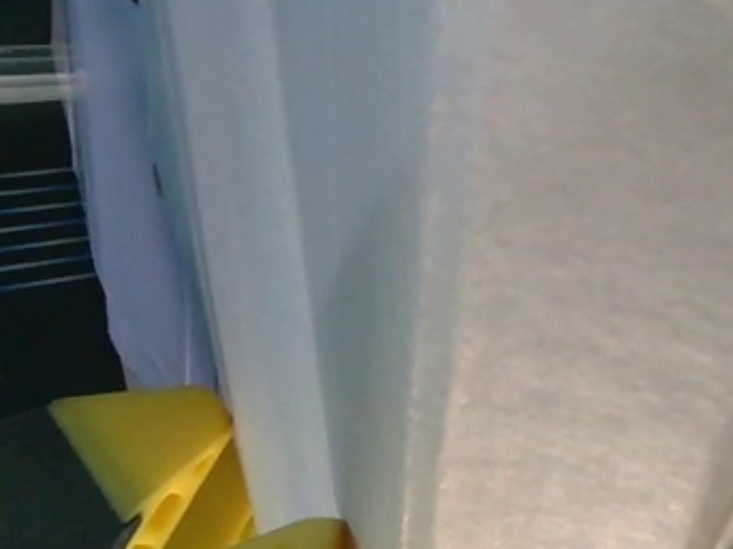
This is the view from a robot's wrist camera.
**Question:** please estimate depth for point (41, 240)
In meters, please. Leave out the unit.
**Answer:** 0.788

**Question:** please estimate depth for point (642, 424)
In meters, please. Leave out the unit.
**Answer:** 0.063

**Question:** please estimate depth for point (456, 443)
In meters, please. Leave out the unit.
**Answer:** 0.068

